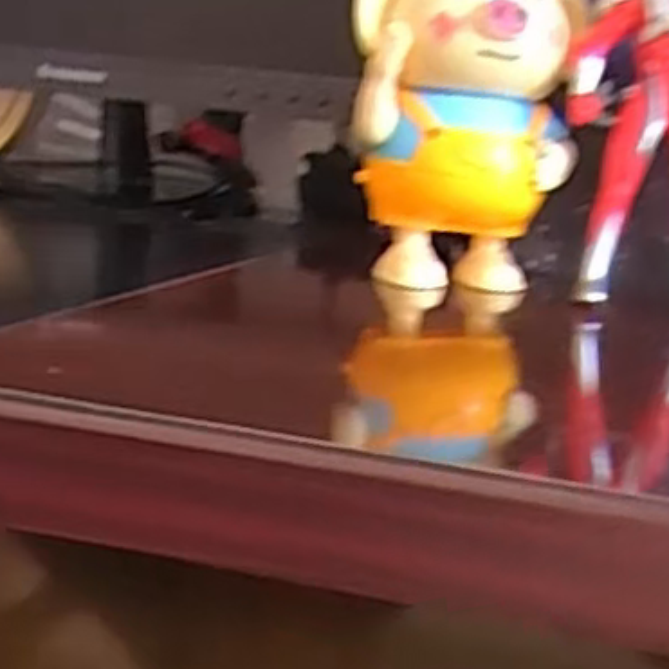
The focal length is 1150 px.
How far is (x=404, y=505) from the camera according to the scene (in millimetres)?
271

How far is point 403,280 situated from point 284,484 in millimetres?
282

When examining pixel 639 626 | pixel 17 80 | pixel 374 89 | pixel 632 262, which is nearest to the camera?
pixel 639 626

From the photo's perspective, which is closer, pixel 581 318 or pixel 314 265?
pixel 581 318

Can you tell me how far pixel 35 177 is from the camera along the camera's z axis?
0.866 m

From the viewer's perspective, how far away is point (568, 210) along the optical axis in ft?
1.992

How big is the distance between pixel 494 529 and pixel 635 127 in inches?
11.92

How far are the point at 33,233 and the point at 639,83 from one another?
0.435 m

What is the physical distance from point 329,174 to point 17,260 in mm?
264

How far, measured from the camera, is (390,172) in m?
0.535

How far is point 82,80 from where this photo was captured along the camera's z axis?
2.593ft

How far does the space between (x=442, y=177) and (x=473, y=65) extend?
0.050 m

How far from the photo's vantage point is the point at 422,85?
525 millimetres

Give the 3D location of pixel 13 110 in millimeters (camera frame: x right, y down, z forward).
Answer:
(-223, -153, 832)

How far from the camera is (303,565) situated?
28.6cm

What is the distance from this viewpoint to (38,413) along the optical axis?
0.299 metres

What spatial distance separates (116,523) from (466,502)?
0.094m

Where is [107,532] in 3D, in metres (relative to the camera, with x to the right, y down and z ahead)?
(-0.060, 0.052, 0.300)

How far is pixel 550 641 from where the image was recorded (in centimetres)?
31.9

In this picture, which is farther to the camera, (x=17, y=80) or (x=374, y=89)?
(x=17, y=80)

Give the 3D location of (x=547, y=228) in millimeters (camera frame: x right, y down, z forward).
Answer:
(113, -55, 617)

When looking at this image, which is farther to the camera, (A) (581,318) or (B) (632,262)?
(B) (632,262)

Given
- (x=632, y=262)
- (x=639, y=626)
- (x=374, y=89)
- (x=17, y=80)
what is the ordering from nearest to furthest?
(x=639, y=626), (x=374, y=89), (x=632, y=262), (x=17, y=80)
